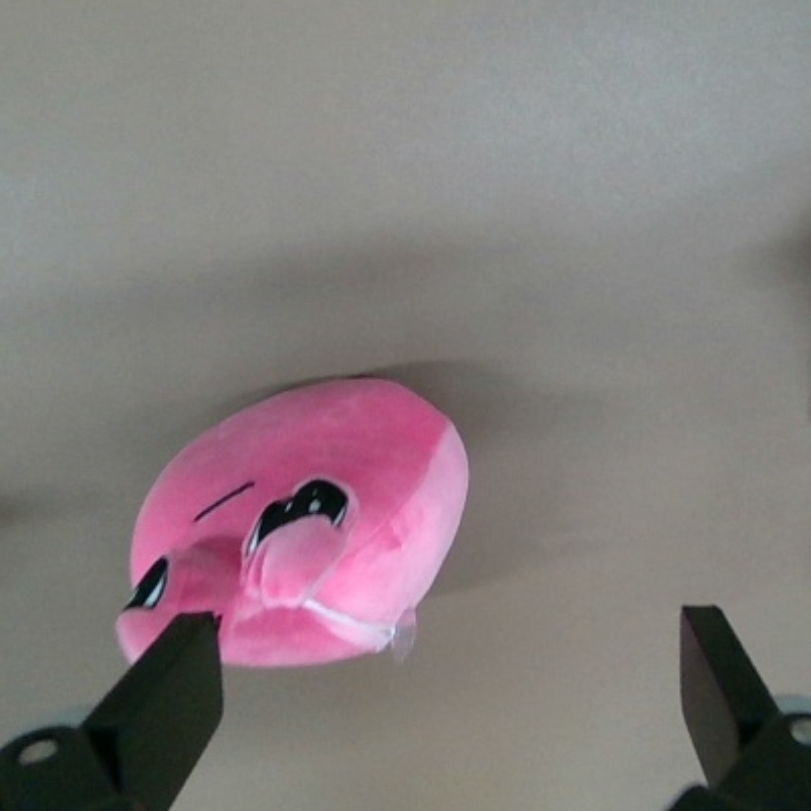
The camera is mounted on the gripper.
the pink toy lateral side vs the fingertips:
left
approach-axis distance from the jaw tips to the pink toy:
14.8 centimeters
